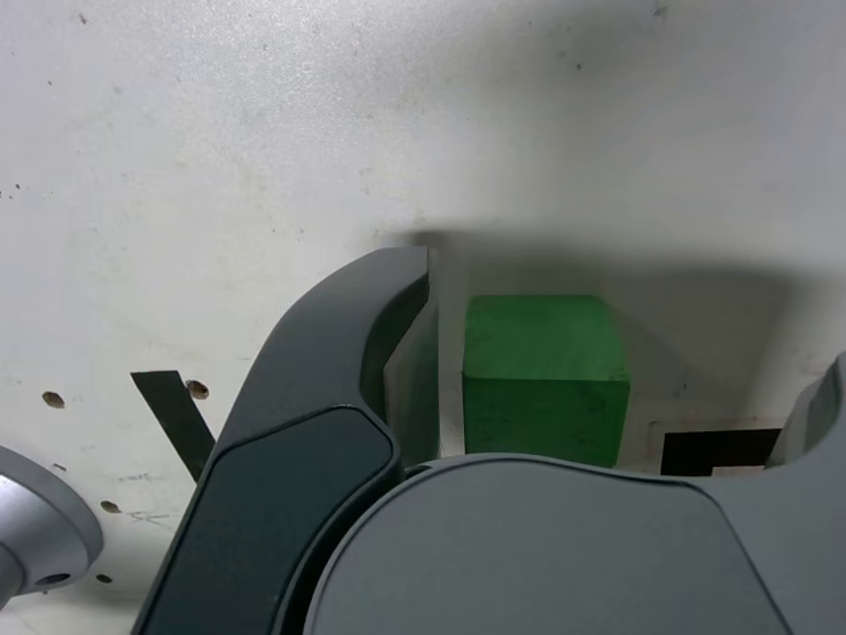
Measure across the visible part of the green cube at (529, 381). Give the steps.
Actual span ≈ 3.6 cm
Edge pixels: (464, 381), (628, 381)
Span in the image = 628 - 464 = 164 px
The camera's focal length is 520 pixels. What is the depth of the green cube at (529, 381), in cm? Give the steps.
Distance = focal length × actual span / span in the image = 520 × 3.6 / 164 = 11.4 cm
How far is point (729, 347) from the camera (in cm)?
15.1
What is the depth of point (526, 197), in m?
0.134
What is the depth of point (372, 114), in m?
0.126
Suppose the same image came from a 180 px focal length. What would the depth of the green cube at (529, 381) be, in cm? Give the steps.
Distance = focal length × actual span / span in the image = 180 × 3.6 / 164 = 4.0 cm
